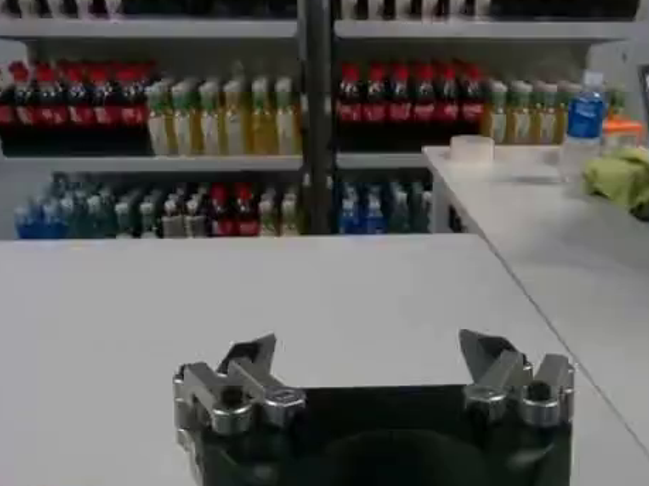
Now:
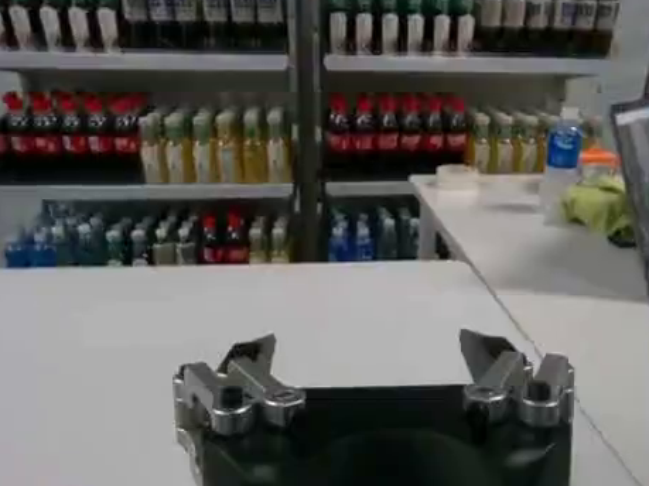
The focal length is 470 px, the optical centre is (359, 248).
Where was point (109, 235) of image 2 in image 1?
[118, 207]
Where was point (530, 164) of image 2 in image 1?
[549, 135]
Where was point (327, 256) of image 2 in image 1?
[337, 230]
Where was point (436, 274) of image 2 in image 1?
[449, 251]
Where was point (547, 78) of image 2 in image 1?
[570, 43]
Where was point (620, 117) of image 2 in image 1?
out of view
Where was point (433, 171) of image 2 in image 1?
[447, 142]
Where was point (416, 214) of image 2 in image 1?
[429, 186]
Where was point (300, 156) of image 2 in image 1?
[310, 127]
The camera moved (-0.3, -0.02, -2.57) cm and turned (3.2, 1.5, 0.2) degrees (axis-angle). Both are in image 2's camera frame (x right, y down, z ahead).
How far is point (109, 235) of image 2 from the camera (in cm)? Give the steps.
Same point in image 1: (118, 207)
Lens distortion: small
Without the rotation = (118, 207) rotated by (-3.2, -1.5, -0.2) degrees = (103, 234)
Parallax in x = 103 - 109 = -6 px, too small to triangulate
Depth by eye: about 141.0 cm
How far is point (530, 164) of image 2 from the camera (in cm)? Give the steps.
Same point in image 1: (549, 135)
Lens distortion: small
Without the rotation = (549, 135) rotated by (-3.2, -1.5, -0.2) degrees = (532, 163)
Parallax in x = 532 - 530 = 2 px, too small to triangulate
Depth by eye: about 144.3 cm
